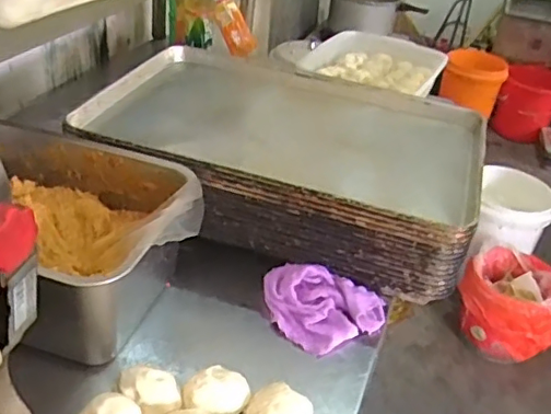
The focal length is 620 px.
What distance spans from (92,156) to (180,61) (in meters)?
0.42

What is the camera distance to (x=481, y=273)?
194.4 cm

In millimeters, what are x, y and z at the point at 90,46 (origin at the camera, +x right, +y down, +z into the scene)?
(-428, -370, 1445)

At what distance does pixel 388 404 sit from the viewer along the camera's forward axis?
5.762 ft

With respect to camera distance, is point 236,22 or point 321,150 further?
point 236,22

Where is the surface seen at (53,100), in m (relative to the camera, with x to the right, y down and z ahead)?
(-0.495, -0.237, 1.386)

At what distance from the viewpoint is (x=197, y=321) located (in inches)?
33.59

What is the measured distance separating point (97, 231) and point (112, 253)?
0.10 m

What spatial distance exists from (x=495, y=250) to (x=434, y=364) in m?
0.41

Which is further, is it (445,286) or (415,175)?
(415,175)

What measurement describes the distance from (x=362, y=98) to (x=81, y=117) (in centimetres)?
48.9

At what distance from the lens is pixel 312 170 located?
0.98 metres

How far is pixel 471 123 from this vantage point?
42.36 inches

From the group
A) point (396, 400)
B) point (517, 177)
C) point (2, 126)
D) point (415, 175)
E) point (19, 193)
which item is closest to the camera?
point (19, 193)

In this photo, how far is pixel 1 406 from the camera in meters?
0.56

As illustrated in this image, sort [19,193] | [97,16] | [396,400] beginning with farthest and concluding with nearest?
1. [396,400]
2. [97,16]
3. [19,193]

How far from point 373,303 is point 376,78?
2.416 ft

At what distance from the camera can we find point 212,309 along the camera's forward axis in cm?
84.4

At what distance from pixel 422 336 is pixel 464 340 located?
0.14m

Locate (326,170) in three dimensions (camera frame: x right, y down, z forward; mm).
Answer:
(80, -57, 981)

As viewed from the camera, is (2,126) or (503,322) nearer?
(2,126)

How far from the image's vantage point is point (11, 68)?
4.061ft

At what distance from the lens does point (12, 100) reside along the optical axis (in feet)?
4.12
